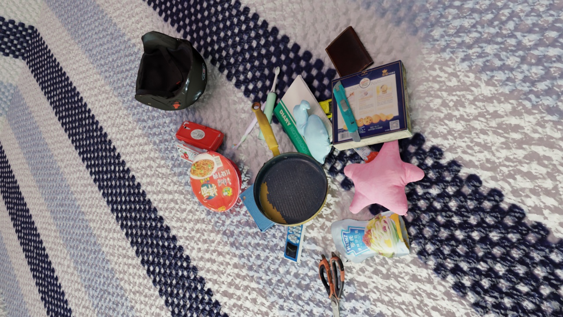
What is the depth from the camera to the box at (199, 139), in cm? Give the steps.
Edge pixels: (175, 136), (224, 136)
Actual size across the line of sight ~ 16.4 cm
Size in the image = 224 - 175 = 49 px
Focal length ~ 400 px
Distance = focal length * actual size / size in the image = 400 * 16.4 / 49 = 133.9 cm
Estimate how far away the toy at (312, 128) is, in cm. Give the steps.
Edge pixels: (294, 107), (324, 162)
Actual size across the line of sight ~ 16.2 cm
Size in the image = sqrt((324 - 294)**2 + (162 - 107)**2) = 63 px
Distance = focal length * actual size / size in the image = 400 * 16.2 / 63 = 102.9 cm
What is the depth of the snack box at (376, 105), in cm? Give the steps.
Edge pixels: (372, 67), (372, 144)
Actual size across the line of sight ~ 18.2 cm
Size in the image = 144 - 67 = 77 px
Distance = focal length * actual size / size in the image = 400 * 18.2 / 77 = 94.5 cm
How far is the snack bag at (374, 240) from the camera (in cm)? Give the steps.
Edge pixels: (334, 244), (406, 230)
Actual size across the line of sight ~ 17.7 cm
Size in the image = sqrt((406 - 334)**2 + (244 - 230)**2) = 73 px
Distance = focal length * actual size / size in the image = 400 * 17.7 / 73 = 97.0 cm
